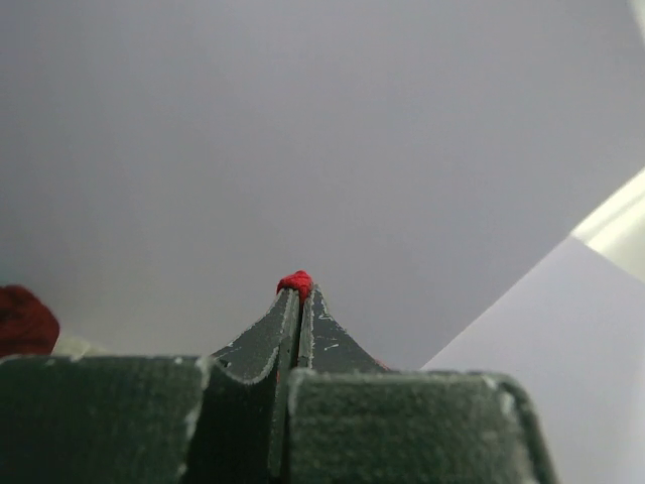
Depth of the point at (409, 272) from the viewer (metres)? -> 0.945
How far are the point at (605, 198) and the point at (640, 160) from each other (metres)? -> 0.109
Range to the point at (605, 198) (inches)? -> 38.1
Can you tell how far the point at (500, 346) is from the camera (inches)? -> 39.4
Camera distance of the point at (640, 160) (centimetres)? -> 93.3
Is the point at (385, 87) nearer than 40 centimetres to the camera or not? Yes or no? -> No
